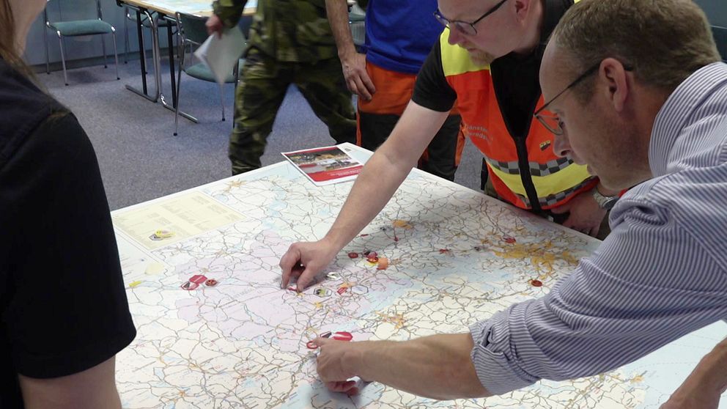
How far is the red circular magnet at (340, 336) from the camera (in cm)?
121.4
